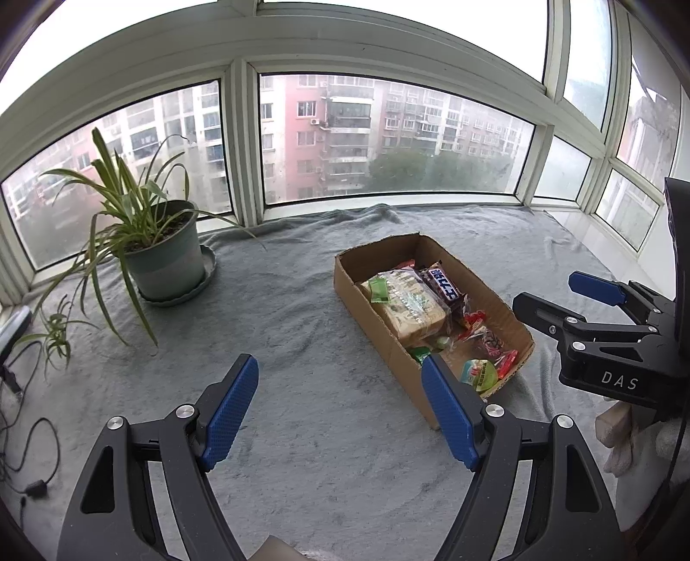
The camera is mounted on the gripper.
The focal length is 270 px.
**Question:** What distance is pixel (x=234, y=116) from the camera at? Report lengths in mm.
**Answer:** The depth is 345 mm.

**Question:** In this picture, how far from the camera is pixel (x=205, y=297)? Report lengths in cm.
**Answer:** 37.1 cm from the camera.

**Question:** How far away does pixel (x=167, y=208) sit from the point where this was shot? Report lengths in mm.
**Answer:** 363 mm, roughly.

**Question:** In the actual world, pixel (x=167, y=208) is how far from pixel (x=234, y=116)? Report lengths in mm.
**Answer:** 188 mm

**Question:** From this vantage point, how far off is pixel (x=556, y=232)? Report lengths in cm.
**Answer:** Looks like 65.6 cm.

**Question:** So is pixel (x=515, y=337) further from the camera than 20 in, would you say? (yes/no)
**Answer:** no

